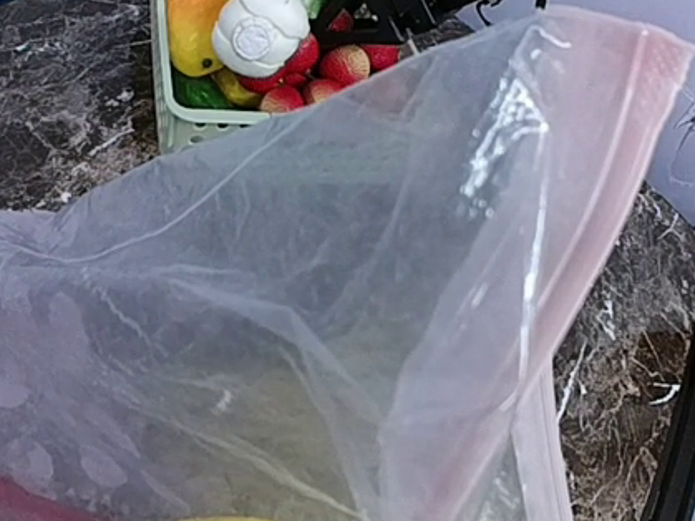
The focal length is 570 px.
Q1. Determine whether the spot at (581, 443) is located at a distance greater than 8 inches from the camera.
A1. Yes

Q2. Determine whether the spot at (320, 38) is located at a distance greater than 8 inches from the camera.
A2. Yes

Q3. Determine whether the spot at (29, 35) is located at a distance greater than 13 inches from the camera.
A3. Yes

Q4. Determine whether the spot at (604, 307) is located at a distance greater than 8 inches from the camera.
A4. Yes

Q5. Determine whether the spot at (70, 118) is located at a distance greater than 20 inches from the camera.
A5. No

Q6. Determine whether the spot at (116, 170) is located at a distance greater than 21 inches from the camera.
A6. No

